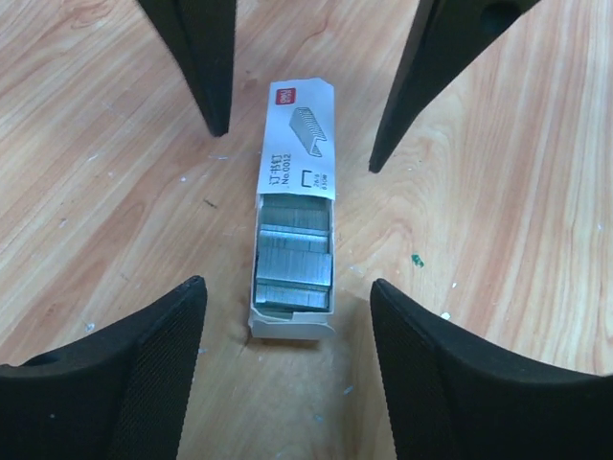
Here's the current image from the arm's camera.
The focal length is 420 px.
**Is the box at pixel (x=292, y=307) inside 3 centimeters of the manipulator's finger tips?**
Yes.

